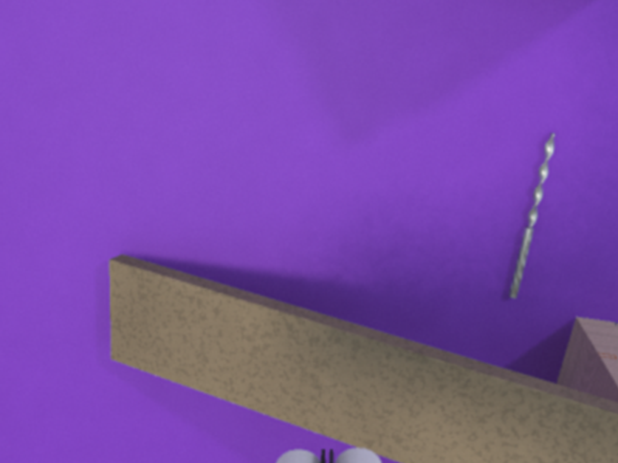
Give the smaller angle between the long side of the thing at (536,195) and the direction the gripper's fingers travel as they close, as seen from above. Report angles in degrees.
80°

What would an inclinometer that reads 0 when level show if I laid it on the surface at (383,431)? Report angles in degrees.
19°

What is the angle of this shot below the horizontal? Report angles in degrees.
71°

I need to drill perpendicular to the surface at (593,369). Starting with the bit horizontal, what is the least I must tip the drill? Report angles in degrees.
0°

